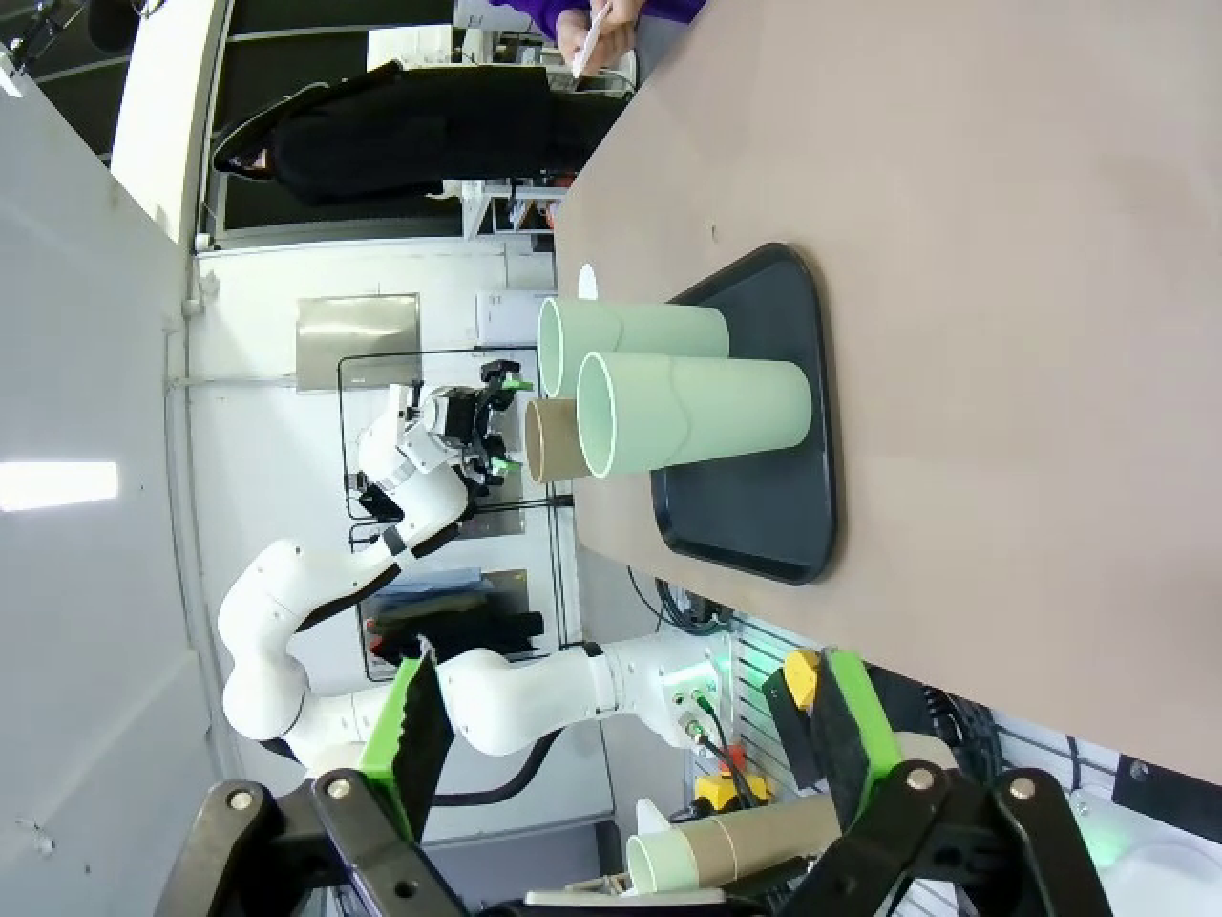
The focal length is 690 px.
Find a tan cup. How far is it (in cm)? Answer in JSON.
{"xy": [554, 447], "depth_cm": 66.7}
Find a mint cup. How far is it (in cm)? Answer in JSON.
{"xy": [655, 411], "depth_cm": 44.5}
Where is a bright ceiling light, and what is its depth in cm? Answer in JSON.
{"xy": [31, 486], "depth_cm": 195.1}
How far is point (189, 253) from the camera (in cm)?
359.1
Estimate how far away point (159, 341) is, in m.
3.277
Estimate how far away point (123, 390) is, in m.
2.815
